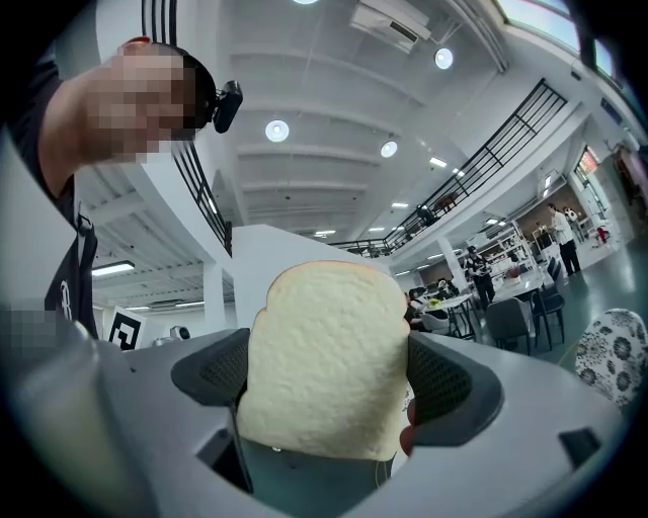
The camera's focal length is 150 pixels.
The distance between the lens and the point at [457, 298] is 2.2 meters.
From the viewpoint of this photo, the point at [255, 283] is 3.0 meters away.
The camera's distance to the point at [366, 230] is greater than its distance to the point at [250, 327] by 5.5 meters.
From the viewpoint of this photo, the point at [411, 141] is 4.2 meters away.
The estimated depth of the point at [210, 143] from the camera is 2.4 meters.
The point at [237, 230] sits 3.4 meters from the camera.
